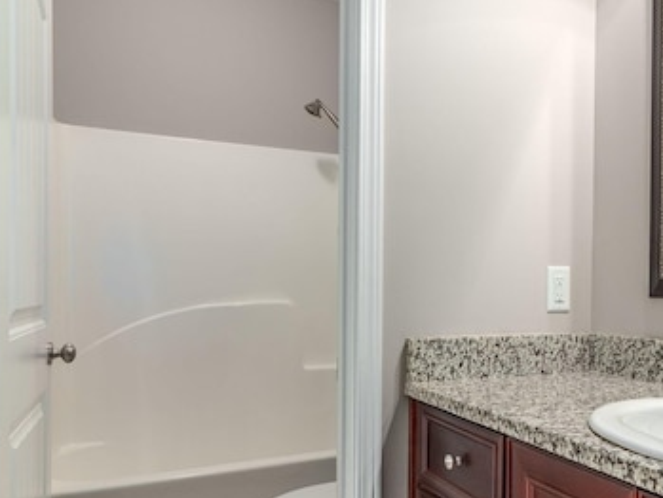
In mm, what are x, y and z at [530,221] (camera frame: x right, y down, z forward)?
(527, -70, 1413)

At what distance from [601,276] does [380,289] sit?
0.64 meters

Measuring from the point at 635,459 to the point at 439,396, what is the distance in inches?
19.1

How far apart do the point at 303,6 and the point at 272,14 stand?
0.55 ft

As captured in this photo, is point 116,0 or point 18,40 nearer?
point 18,40

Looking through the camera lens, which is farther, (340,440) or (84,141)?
(84,141)

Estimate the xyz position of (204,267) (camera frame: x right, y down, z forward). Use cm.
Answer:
(-59, 10, 271)

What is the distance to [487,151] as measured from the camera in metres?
1.39

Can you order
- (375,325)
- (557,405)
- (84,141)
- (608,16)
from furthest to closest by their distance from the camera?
(84,141) → (608,16) → (375,325) → (557,405)

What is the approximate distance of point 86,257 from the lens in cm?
252

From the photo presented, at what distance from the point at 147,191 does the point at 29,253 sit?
1225 mm

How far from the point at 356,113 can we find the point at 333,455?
1604 mm

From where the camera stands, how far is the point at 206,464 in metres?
2.61

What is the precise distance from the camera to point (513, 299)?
4.51 ft

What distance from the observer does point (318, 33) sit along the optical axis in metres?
2.96

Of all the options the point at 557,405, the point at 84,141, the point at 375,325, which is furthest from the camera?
the point at 84,141

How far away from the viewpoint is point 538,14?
1.46 metres

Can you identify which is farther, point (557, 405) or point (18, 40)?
point (18, 40)

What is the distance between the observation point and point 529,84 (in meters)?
1.44

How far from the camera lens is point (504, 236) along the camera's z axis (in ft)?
4.54

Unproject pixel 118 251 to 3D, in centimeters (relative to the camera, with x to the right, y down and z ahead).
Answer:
(-92, 3, 257)

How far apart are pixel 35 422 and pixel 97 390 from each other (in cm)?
104

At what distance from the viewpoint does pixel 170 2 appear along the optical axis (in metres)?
2.73
